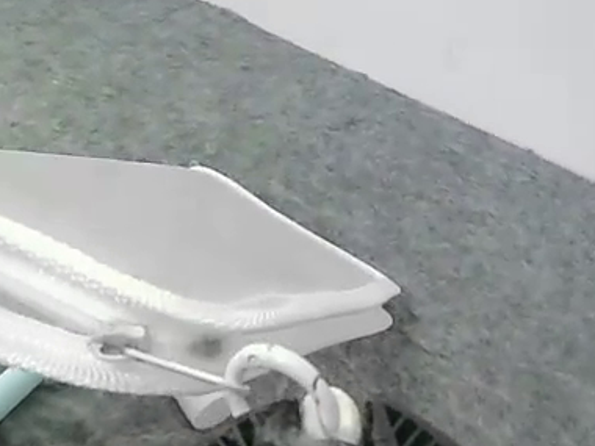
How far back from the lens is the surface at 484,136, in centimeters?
49.2 centimeters.
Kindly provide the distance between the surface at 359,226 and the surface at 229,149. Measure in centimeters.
9.4 centimeters.
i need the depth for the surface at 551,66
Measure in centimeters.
44.4 centimeters.
